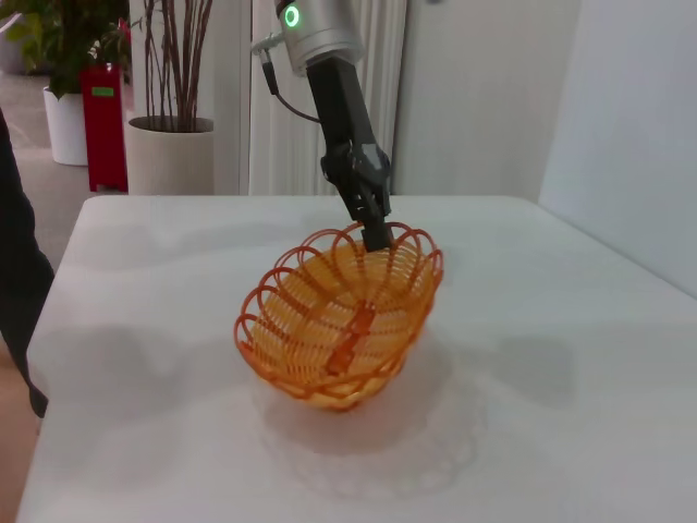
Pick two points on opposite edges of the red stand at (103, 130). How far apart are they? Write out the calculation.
Actual span ≈ 52.4 cm
Opposite edges: (100, 67), (107, 185)
Apparent span = √((107 - 100)² + (185 - 67)²) = 118 px
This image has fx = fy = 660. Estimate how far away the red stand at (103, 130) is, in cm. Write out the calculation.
Distance from the camera = focal length · actual span / apparent span = 660 · 52.4 / 118 = 293.1 cm
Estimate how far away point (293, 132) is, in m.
1.59
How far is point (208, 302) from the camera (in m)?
0.57
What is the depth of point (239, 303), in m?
0.57
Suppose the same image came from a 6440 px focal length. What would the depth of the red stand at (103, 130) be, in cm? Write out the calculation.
Distance from the camera = focal length · actual span / apparent span = 6440 · 52.4 / 118 = 2859.8 cm
